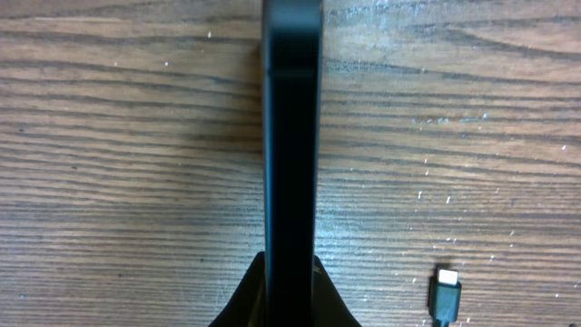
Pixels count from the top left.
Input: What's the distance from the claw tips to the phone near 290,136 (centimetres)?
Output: 6.1
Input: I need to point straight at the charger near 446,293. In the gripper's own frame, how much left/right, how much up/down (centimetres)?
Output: right 7.1 / down 3.9
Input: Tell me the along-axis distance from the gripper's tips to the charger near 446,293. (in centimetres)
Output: 2.3
